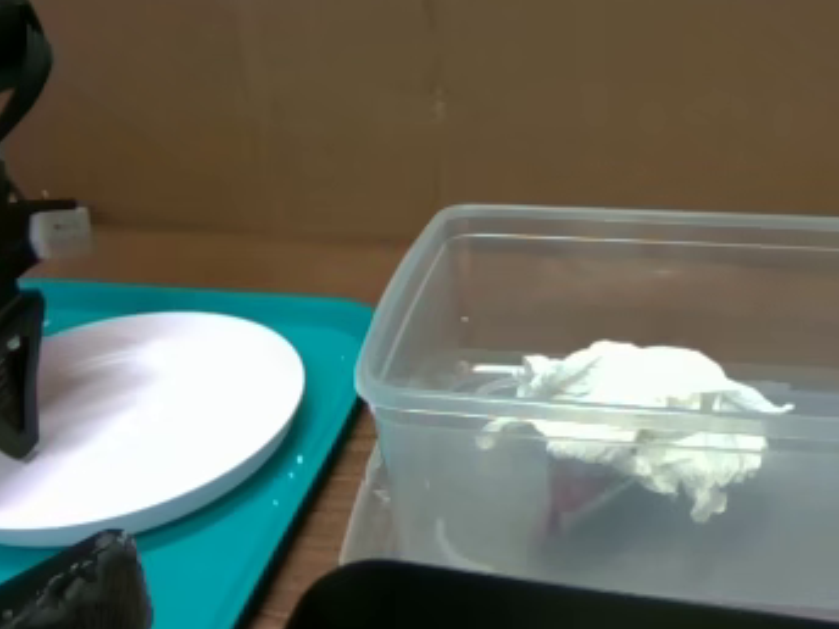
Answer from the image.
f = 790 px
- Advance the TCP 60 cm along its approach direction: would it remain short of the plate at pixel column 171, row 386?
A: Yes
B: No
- B
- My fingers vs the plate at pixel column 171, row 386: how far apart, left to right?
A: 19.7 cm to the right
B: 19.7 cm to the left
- B
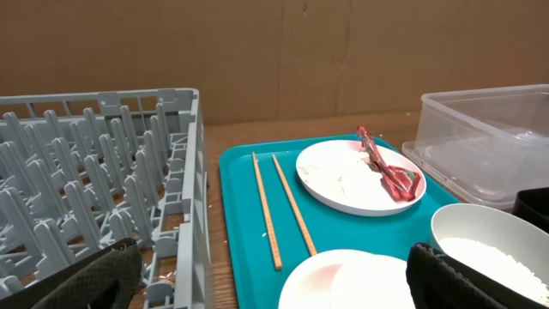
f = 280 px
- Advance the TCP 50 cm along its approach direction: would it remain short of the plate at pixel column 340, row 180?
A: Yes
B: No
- B
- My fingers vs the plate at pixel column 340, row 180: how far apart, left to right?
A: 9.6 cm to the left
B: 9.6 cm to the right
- B
